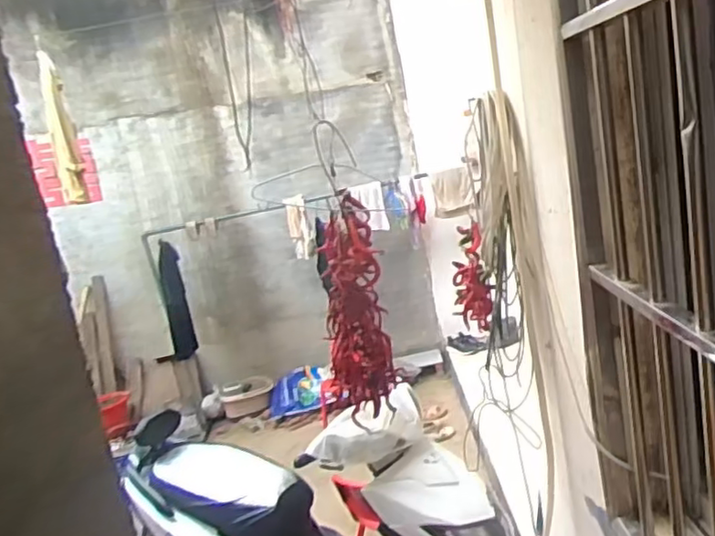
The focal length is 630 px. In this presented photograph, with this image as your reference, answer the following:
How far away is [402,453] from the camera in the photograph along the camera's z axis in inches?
82.95

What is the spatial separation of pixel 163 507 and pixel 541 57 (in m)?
2.05

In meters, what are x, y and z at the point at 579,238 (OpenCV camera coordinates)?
(0.389, -0.051, 1.041)

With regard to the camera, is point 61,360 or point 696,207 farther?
point 61,360

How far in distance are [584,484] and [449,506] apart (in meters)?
0.75

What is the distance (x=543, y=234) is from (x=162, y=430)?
1.93 metres

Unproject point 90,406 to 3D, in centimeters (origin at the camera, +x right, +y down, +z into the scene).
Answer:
(-52.2, 28.1, 144.3)

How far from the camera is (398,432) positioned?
2022 mm

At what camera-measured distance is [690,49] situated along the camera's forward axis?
60.8 cm

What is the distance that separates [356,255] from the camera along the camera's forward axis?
58.69 inches

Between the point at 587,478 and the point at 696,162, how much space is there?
0.87 metres

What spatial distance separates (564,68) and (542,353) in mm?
696

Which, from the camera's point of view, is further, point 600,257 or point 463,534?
point 463,534

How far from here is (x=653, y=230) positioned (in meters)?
0.78

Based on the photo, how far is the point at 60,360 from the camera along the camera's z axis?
1.35 meters

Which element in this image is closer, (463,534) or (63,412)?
(63,412)

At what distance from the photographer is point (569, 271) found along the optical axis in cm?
115.8

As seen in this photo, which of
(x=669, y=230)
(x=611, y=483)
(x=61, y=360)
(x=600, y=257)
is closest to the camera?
(x=669, y=230)

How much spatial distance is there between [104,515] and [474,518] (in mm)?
1079

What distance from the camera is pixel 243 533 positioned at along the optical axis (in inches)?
94.08

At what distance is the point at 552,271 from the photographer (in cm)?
127.8

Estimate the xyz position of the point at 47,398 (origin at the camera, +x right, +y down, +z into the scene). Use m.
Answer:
(-0.551, 0.239, 1.323)

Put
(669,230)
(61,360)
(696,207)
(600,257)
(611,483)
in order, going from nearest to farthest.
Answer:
(696,207) → (669,230) → (600,257) → (611,483) → (61,360)
